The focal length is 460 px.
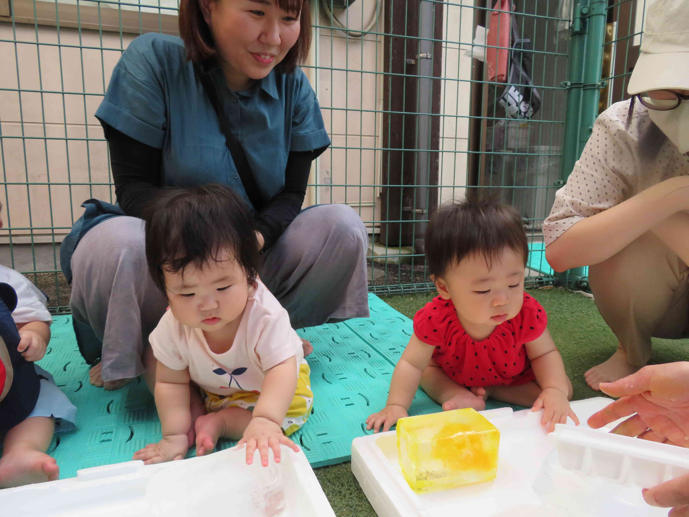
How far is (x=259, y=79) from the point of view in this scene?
1004 millimetres

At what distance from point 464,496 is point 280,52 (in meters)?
0.85

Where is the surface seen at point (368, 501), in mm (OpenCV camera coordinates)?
(33, 341, 652)

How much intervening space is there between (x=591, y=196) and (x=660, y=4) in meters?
0.36

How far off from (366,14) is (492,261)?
2264 mm

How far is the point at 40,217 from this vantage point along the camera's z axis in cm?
236

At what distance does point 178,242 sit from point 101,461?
38cm

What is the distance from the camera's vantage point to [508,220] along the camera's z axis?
79 centimetres

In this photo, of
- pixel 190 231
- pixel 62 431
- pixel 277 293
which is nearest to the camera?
pixel 190 231

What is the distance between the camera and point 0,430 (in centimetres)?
73

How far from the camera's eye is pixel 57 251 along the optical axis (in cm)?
238

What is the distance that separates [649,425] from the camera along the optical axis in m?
0.63

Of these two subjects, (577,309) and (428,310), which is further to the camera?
(577,309)

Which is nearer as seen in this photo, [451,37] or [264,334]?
[264,334]

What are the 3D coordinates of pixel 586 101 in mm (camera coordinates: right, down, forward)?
(921, -598, 1768)

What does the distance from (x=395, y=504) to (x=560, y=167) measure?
170 cm

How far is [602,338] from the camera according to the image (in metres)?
1.30

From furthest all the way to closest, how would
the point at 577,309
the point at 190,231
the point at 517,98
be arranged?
the point at 517,98, the point at 577,309, the point at 190,231

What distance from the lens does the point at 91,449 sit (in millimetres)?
769

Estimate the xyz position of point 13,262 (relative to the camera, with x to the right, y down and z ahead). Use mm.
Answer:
(-1093, 12, 1531)

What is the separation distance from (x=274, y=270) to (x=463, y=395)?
1.62 feet

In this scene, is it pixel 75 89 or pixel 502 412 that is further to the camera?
pixel 75 89

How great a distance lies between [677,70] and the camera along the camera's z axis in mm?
656
